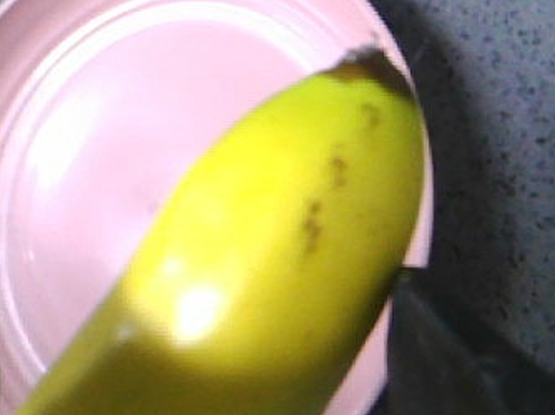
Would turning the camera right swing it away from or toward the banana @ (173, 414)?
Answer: away from
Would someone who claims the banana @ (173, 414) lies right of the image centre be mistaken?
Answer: yes
